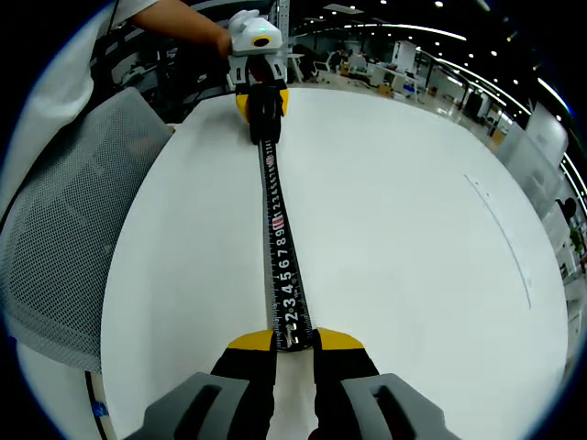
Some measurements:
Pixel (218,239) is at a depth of six inches.
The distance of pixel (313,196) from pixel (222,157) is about six inches.
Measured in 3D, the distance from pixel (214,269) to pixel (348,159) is eight inches.
